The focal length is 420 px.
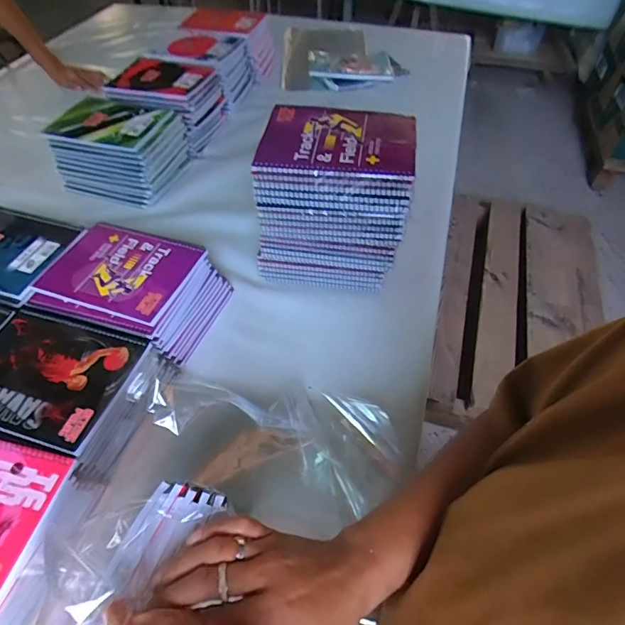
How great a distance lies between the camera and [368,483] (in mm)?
493

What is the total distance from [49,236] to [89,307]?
17.7cm

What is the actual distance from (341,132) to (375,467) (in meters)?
0.42

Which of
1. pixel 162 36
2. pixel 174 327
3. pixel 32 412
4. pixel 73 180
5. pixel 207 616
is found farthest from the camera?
pixel 162 36

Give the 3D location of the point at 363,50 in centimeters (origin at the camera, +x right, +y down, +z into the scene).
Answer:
(15.9, -82.2, 132.9)

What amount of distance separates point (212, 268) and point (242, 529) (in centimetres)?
43.0

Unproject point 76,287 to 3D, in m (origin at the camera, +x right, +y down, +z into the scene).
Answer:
(-0.325, -0.034, 0.584)

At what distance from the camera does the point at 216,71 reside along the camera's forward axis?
939 mm

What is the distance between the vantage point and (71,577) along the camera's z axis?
0.43 meters

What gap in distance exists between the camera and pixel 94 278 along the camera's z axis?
0.59m

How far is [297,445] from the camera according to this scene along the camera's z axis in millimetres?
527

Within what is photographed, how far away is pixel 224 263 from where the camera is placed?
719mm

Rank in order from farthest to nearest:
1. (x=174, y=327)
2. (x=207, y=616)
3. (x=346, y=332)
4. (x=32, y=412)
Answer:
(x=346, y=332) > (x=174, y=327) > (x=32, y=412) > (x=207, y=616)

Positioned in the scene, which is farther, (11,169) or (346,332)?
(11,169)

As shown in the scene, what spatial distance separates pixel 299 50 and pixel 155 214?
0.68 m

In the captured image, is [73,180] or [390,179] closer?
[390,179]

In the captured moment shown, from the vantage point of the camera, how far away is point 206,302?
0.63 meters

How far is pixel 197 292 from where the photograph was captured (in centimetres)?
62.0

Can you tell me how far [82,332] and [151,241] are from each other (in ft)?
0.57

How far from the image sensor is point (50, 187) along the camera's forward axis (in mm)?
864

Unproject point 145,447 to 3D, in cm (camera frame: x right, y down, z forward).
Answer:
(-20.4, 16.5, 51.7)

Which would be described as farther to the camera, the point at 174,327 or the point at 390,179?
the point at 174,327

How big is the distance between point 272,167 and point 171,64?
624 mm
